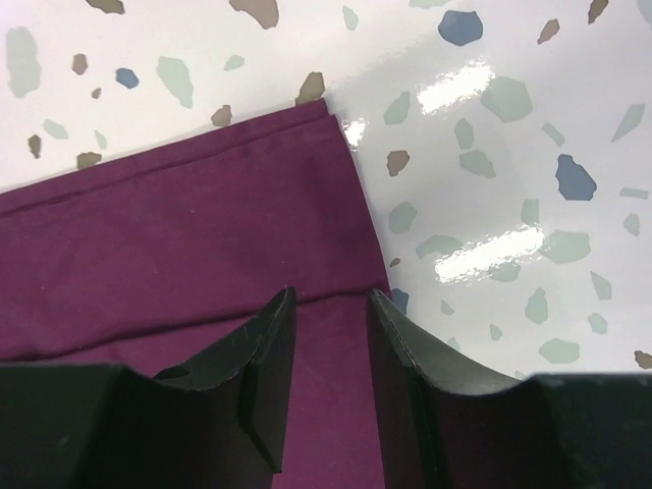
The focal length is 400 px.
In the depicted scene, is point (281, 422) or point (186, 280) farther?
point (186, 280)

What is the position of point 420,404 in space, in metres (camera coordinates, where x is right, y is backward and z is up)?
(0.013, -0.060, -0.023)

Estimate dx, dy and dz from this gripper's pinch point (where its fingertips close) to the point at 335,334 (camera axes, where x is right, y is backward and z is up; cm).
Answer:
(0.2, -4.0, -2.2)

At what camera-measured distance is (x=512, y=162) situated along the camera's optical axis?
0.519 ft

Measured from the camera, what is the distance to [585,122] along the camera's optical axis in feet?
0.49

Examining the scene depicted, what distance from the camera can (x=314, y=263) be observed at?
0.588 ft

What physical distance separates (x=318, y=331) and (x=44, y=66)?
0.16 meters

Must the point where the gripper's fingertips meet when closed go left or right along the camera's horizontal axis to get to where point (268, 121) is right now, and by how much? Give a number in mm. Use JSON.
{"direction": "left", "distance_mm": 25}

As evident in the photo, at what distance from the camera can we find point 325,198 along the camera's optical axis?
0.555 ft

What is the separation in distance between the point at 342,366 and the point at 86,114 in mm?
162

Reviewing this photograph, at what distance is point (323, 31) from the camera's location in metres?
0.15

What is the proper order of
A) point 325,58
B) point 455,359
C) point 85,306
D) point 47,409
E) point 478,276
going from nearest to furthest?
point 47,409 → point 455,359 → point 325,58 → point 478,276 → point 85,306

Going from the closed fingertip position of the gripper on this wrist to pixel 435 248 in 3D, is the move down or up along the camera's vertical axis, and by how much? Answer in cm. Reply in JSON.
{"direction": "up", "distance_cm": 1.9}

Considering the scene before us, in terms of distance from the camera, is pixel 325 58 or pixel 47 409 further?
pixel 325 58

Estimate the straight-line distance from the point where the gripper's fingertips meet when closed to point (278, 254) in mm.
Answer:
42

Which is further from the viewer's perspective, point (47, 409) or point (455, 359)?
point (455, 359)

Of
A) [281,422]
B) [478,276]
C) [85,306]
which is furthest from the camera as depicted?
[85,306]

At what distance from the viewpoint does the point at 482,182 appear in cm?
16.2

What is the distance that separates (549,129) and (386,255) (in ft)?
0.26

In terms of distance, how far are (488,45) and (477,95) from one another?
1.7 cm

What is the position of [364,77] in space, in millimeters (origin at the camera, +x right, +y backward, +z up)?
(12, -154, 67)

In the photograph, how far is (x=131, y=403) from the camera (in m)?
0.04

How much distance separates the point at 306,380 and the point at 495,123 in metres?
0.14

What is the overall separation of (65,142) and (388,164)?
5.61 inches

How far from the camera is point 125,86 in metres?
0.17

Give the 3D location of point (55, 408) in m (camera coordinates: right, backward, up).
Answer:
(-0.022, -0.032, -0.013)

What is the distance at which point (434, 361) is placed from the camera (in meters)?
0.08
